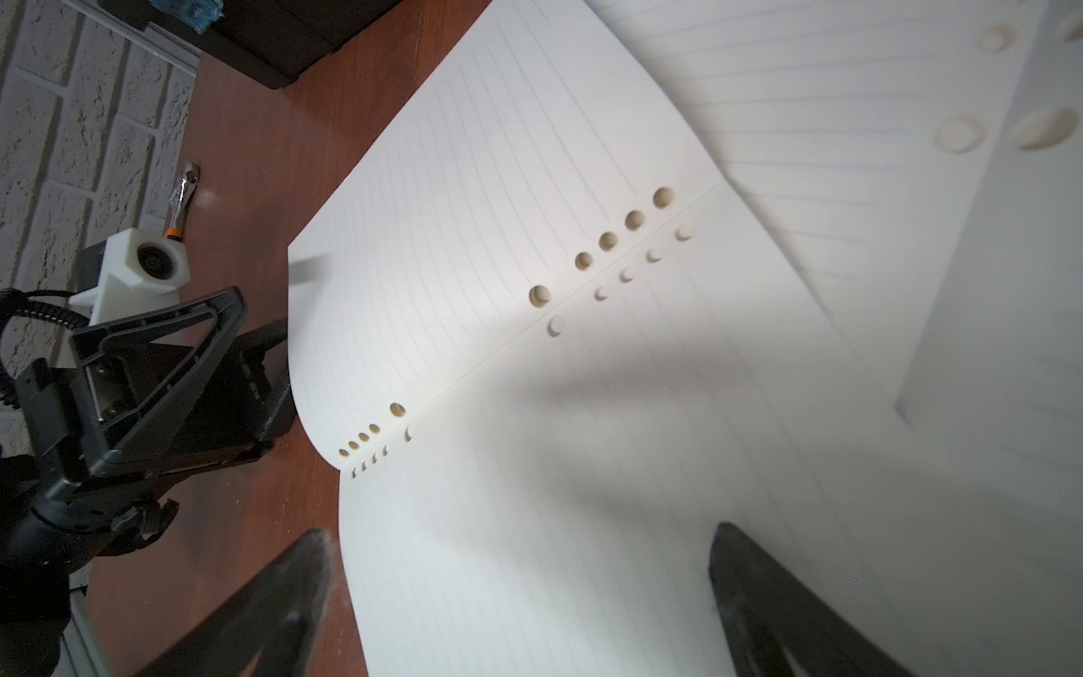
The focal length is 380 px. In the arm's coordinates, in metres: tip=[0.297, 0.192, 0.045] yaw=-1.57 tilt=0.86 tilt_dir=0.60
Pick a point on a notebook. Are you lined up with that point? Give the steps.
Notebook: pixel (577, 374)
Spot straight below the gripper: (569, 528)
Offset right in the picture ≈ 0.005 m
Offset up in the picture ≈ 0.043 m
Picture right, in the arm's axes = (cos(yaw), sin(yaw)) = (cos(-1.57), sin(-1.57)) = (0.001, -1.000)
Picture up, in the arm's axes = (-sin(yaw), cos(yaw)) = (1.000, 0.001)
Move = offset right * picture right + offset up * picture up = 0.005 * (0.001, -1.000) + 0.043 * (1.000, 0.001) = (0.043, -0.005) m
Target = tip + move = (0.297, 0.192) + (0.043, -0.005) = (0.340, 0.187) m
Distance to move = sqrt(0.043^2 + (-0.005)^2) = 0.043 m
Lined up (within 0.02 m)? 0.043 >= 0.02, so no
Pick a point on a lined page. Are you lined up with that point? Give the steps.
Lined page: pixel (818, 92)
Spot straight below the gripper: (569, 528)
Offset right in the picture ≈ 0.074 m
Offset up in the picture ≈ 0.107 m
Picture right, in the arm's axes = (cos(yaw), sin(yaw)) = (cos(-1.57), sin(-1.57)) = (0.001, -1.000)
Picture up, in the arm's axes = (-sin(yaw), cos(yaw)) = (1.000, 0.001)
Move = offset right * picture right + offset up * picture up = 0.074 * (0.001, -1.000) + 0.107 * (1.000, 0.001) = (0.107, -0.074) m
Target = tip + move = (0.297, 0.192) + (0.107, -0.074) = (0.404, 0.118) m
Distance to move = sqrt(0.107^2 + (-0.074)^2) = 0.130 m
Lined up (within 0.02 m)? 0.130 >= 0.02, so no
